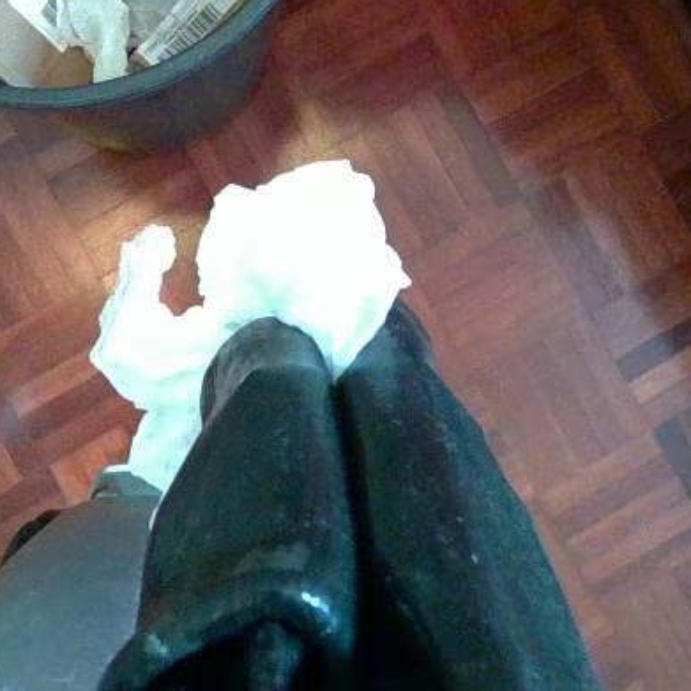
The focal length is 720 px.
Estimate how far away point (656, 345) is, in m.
0.67
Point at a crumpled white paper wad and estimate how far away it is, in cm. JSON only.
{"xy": [285, 250], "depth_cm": 8.9}
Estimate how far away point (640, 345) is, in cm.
66.4
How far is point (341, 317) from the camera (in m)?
0.08
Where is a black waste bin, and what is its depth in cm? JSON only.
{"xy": [161, 91], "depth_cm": 38.5}
